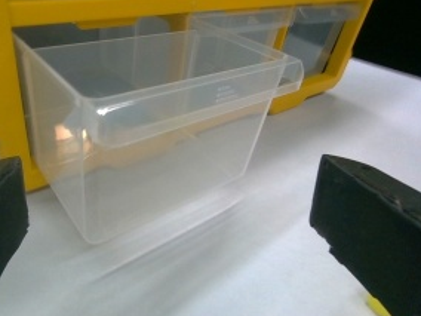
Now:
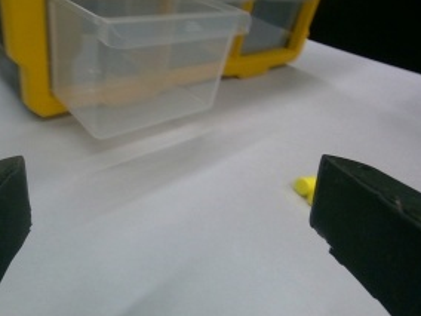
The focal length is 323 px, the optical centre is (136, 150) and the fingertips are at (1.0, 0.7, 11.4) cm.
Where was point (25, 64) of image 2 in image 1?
out of view
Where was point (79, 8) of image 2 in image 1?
[57, 78]
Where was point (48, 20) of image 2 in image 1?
[22, 78]
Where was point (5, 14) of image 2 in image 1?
out of view
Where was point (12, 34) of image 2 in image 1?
out of view
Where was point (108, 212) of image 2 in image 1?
out of view
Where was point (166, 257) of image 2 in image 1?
out of view
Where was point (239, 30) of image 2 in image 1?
[283, 83]
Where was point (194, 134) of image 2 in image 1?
[221, 206]
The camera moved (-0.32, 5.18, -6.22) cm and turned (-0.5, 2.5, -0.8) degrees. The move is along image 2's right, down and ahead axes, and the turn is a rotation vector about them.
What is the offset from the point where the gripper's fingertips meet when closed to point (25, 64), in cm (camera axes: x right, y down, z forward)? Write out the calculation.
Same point in image 1: out of view, so can't triangulate
Estimated depth ≈ 23.3 cm
Right of the camera = (x - centre x) · depth / focal length = (25 - 136) · 23.3 / 323 = -8.0 cm
Down from the camera = (y - centre y) · depth / focal length = (64 - 150) · 23.3 / 323 = -6.2 cm
Offset = (right, down, depth) - fingertips = (-8.0, -6.2, 23.3) - (1.0, 0.7, 11.4) = (-9.0, -6.9, 11.9) cm
Is that point where the fingertips would close? no
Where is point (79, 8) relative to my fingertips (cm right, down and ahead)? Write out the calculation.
Same point in image 1: (57, 78)
Lens distortion: small
Without the rotation = (57, 78) rotated by (0.5, -2.5, 0.8) degrees = (43, 73)
Disparity in y = 73 - 8 = 65 px
Pixels from centre = 73 - 150 = -77 px
Depth = (focal length · move down - pixels from centre · move ahead) / disparity = (323 · 5.18 - (-77) · (-6.22)) / 65 = (1673.14 - 478.94) / 65 = 1194.2 / 65 = 18.4 cm
Right of the camera = (x - centre x) · depth / focal length = (79 - 136) · 18.4 / 323 = -3.2 cm
Down from the camera = (y - centre y) · depth / focal length = (8 - 150) · 18.4 / 323 = -8.1 cm
Offset = (right, down, depth) - fingertips = (-3.2, -8.1, 18.4) - (1.0, 0.7, 11.4) = (-4.2, -8.8, 7.0) cm
Is that point where the fingertips would close? no
